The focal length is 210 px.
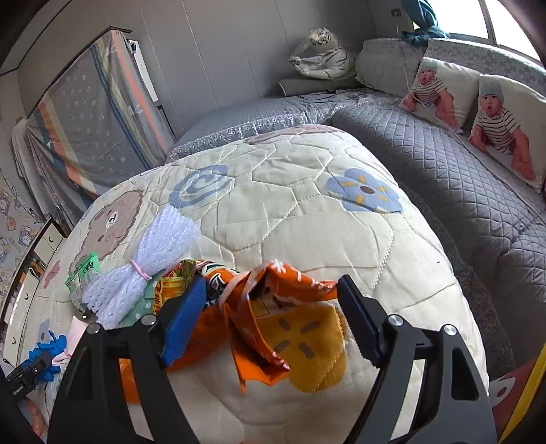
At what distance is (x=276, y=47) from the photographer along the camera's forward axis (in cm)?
142.0

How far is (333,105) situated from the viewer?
3.329 ft

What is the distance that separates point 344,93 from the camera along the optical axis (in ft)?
4.02

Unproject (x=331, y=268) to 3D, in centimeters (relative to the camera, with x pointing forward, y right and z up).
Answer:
(14.1, 4.1, -3.3)

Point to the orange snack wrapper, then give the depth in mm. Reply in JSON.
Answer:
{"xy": [240, 324], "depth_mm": 90}

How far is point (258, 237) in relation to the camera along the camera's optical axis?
0.18 meters

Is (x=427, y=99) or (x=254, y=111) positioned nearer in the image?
(x=427, y=99)

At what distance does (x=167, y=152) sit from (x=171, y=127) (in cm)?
51.1

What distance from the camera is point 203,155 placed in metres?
0.40

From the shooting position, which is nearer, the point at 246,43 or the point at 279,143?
the point at 279,143

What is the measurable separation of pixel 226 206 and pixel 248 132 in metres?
0.90

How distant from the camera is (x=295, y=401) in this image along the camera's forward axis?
82 mm

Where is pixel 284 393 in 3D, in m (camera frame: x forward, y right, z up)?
(0.087, 0.006, -0.094)

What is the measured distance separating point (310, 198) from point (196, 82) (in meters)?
1.99

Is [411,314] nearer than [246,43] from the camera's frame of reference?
Yes

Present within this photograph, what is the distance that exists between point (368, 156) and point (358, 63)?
1.77 meters

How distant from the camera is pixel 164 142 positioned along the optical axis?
4.751 feet

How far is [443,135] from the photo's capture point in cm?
54.0
